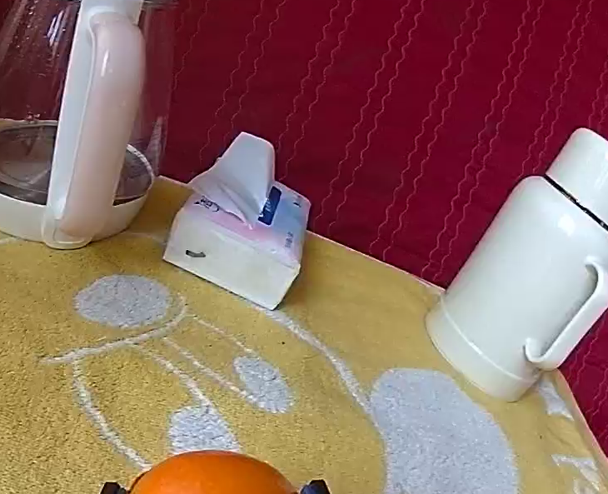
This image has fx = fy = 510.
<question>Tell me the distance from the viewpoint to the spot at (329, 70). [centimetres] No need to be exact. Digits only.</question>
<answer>77</answer>
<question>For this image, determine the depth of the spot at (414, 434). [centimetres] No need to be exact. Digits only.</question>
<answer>32</answer>
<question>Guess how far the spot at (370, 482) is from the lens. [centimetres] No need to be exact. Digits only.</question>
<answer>27</answer>
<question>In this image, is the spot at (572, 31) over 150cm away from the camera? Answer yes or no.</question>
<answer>no</answer>
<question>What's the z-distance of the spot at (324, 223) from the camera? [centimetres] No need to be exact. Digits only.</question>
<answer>82</answer>
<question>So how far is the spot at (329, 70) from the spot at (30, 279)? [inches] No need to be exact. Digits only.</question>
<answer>24</answer>
